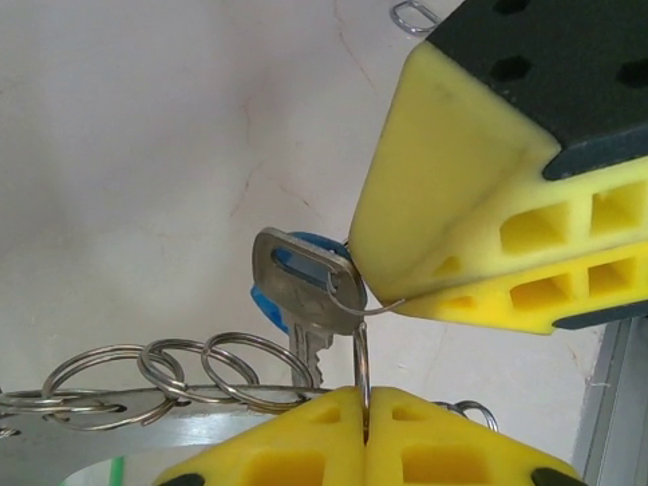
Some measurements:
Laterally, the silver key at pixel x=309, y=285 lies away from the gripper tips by 1 cm to the left.
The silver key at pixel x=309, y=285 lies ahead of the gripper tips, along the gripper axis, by 2 cm.
